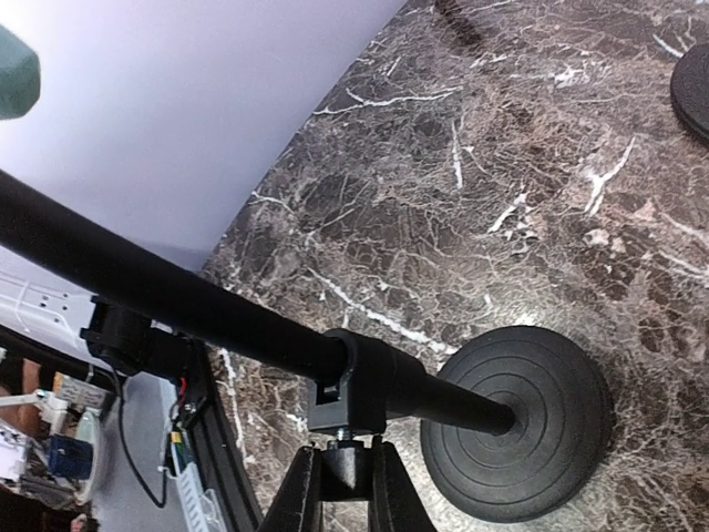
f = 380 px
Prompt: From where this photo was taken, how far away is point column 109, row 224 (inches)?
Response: 22 inches

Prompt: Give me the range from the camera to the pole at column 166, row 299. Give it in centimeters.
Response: 7 centimeters

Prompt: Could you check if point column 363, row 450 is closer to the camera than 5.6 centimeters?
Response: No

